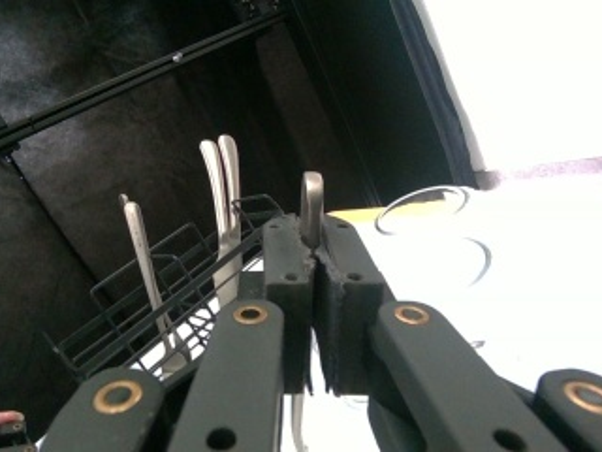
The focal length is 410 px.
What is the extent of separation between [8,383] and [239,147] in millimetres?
950

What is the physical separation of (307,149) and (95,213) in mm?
815

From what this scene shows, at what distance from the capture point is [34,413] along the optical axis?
3.280ft

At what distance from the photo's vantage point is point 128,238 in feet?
3.873

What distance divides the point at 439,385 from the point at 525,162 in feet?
6.522

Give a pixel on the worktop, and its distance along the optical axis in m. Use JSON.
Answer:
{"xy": [567, 234], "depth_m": 0.366}

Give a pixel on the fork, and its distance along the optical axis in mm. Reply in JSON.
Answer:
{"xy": [311, 204], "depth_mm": 101}

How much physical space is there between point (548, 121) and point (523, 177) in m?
0.258

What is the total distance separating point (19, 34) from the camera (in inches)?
39.65

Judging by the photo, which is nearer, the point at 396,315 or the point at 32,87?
the point at 396,315

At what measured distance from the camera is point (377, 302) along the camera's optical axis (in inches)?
3.14

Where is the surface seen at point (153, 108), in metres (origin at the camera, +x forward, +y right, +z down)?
(1.195, -0.445, -0.354)

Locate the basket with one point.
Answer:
[149, 315]

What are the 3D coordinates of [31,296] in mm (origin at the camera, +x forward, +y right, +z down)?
(1009, -704, 184)

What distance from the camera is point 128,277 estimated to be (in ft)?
3.864

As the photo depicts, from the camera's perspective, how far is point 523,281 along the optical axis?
0.339m

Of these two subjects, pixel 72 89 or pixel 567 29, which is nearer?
pixel 72 89

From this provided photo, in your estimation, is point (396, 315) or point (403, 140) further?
point (403, 140)

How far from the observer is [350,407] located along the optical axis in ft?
0.983

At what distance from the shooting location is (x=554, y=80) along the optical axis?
1.550 meters
